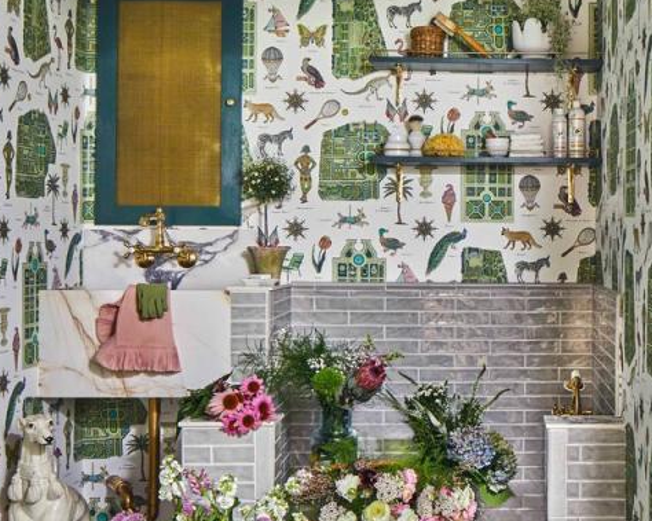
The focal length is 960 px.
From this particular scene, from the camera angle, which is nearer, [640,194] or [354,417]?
[640,194]

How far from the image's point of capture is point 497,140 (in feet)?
12.4

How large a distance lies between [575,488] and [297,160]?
1800mm

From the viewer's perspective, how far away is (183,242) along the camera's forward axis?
4007mm

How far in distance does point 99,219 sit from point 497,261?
166cm

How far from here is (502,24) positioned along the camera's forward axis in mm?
3980

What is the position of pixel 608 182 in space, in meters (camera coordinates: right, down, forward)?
(1.05, -0.29, 3.51)

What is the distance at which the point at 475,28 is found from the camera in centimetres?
399

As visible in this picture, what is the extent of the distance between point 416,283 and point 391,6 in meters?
1.15

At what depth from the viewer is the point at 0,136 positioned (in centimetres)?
346

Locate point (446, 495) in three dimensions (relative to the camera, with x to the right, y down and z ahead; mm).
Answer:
(385, 750, 3011)

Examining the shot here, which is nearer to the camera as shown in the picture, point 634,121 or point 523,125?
point 634,121

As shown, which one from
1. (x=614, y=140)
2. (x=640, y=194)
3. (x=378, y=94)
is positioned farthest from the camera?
(x=378, y=94)

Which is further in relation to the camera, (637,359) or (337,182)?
(337,182)

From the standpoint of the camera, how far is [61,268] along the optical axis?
12.8ft

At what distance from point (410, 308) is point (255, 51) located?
4.07 feet

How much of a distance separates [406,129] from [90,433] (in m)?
1.79

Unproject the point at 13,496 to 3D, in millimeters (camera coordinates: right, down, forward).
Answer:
(-1042, 795, 3272)

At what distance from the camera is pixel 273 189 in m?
3.90

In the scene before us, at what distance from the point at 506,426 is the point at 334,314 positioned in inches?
33.9

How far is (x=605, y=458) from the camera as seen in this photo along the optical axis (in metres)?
2.95

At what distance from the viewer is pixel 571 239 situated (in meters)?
3.90

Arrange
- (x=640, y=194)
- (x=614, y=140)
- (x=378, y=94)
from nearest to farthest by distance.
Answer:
(x=640, y=194) → (x=614, y=140) → (x=378, y=94)
